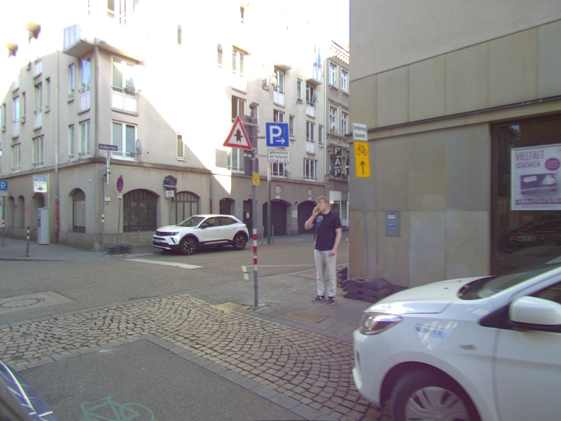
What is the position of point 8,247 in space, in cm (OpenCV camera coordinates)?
(-1236, 164, 1649)

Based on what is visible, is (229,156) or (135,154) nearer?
(135,154)

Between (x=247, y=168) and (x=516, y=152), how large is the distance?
1595cm

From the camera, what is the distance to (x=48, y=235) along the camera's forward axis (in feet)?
54.3

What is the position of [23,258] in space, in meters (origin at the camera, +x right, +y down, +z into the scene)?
(-8.91, 1.61, 12.53)

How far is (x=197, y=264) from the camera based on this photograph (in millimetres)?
10861

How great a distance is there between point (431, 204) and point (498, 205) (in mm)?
947

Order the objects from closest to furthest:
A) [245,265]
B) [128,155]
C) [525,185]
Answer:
[525,185] → [245,265] → [128,155]

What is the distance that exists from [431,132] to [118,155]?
43.9 feet

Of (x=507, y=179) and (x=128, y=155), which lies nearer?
(x=507, y=179)

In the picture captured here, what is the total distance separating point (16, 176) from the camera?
65.8 ft

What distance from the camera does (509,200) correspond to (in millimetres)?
4918

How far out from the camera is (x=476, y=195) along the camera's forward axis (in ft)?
16.7

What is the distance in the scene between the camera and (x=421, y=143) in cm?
566

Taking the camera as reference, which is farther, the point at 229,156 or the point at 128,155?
the point at 229,156

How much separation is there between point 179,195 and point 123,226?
301 cm

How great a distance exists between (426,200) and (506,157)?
1.27 m

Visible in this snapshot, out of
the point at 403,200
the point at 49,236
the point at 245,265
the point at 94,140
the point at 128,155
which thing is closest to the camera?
the point at 403,200

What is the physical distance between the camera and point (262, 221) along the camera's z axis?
21271 millimetres

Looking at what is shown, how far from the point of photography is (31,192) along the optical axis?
61.5 ft

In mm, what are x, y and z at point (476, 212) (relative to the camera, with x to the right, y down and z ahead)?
(2926, 36, 5104)

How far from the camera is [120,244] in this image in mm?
14872

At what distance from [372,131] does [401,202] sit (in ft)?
4.50
